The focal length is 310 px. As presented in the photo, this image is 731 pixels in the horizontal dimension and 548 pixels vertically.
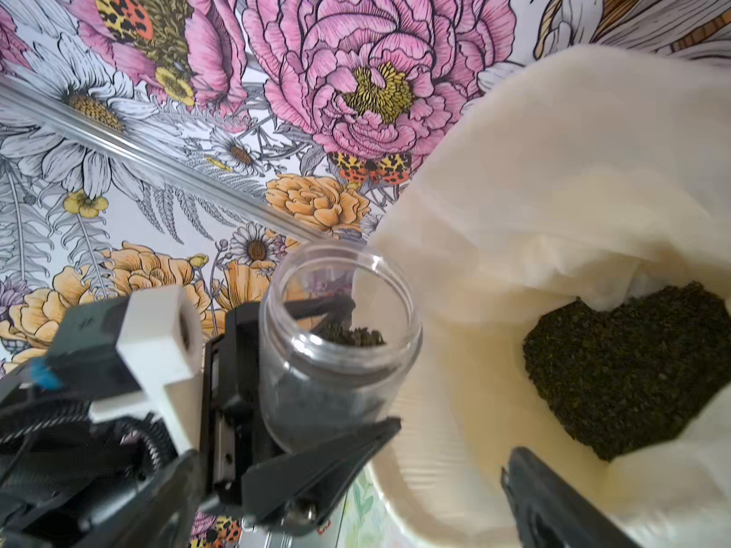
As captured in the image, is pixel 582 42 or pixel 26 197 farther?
pixel 26 197

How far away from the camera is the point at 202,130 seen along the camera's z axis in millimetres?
578

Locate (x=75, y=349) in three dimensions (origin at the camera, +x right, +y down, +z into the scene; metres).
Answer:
(-0.110, 0.027, 0.111)

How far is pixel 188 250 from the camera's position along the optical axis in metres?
0.70

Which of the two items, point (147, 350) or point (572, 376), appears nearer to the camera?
point (147, 350)

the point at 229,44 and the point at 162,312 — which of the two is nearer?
the point at 162,312

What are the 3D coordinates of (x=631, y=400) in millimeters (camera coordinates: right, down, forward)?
(276, 124, 325)

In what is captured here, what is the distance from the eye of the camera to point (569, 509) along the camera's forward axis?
2.71 inches

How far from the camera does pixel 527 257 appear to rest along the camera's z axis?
1.069ft

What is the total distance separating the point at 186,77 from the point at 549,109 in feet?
1.67

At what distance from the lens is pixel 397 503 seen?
18.6 centimetres

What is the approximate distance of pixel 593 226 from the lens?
11.73 inches

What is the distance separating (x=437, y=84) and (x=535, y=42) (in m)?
0.11

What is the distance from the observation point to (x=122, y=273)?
2.048ft

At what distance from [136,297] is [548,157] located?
0.29m

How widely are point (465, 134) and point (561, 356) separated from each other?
0.911 ft

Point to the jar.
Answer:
(336, 351)

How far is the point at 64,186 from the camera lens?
1.936ft
